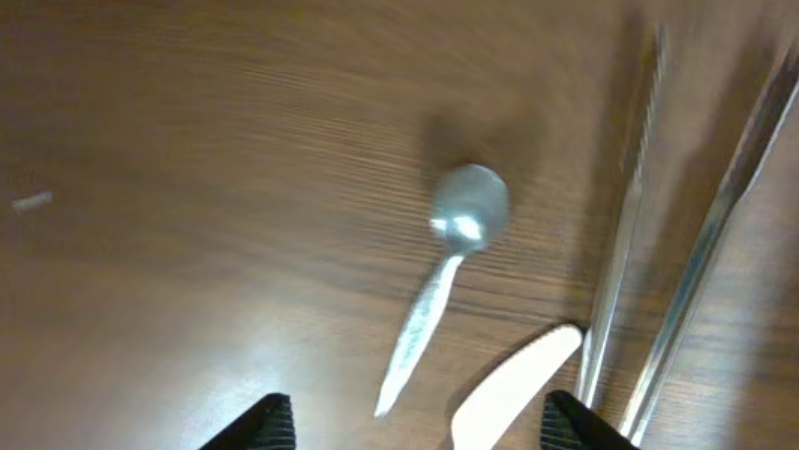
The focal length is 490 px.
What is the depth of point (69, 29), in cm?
19.8
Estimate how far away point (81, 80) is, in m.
0.20
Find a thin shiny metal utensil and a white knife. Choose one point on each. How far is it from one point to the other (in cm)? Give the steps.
Thin shiny metal utensil: at (471, 197), depth ≈ 17.8 cm
White knife: at (487, 411), depth ≈ 21.8 cm
Gap in the image plane ≈ 9.3 cm
Depth gap = 21.8 - 17.8 = 4.0 cm
Distance = √(gap in the image plane² + depth gap²) = √(9.3² + 4.0²) = 10.1 cm
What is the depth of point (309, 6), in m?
0.18
